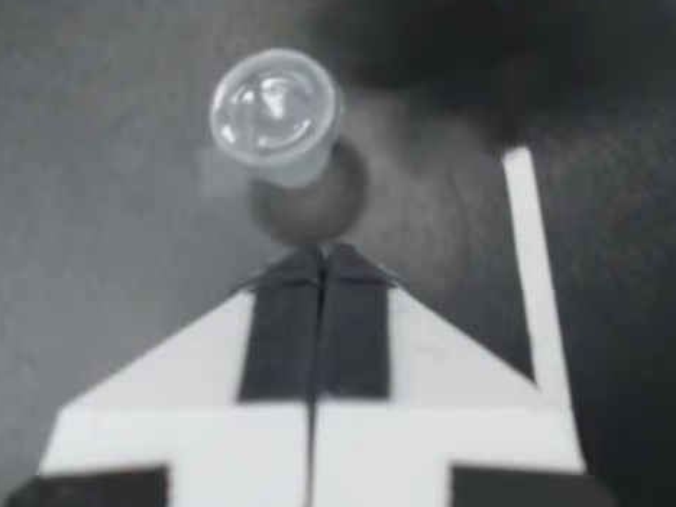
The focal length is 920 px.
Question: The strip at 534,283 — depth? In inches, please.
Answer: 12.2 in

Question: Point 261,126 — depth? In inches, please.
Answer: 12.5 in

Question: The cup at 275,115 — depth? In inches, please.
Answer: 12.5 in

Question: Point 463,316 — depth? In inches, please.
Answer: 12.2 in

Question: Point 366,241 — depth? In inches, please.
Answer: 12.9 in

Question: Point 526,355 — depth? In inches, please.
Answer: 11.8 in

